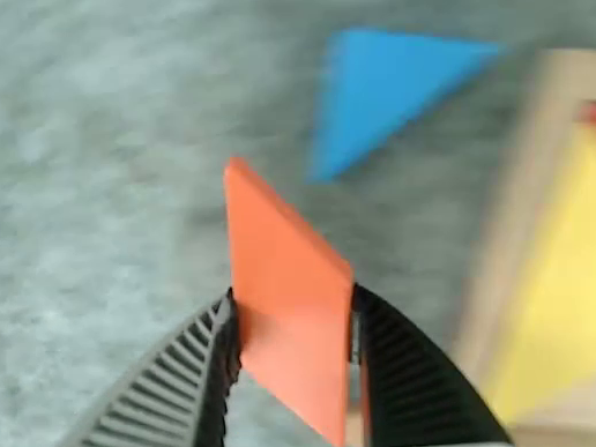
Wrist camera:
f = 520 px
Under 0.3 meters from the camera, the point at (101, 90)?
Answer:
Yes.
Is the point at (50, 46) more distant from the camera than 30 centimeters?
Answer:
No.
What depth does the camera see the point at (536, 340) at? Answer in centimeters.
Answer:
The point at (536, 340) sits about 14.4 centimeters away.
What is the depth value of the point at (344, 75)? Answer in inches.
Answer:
Roughly 4.6 inches from the viewpoint.
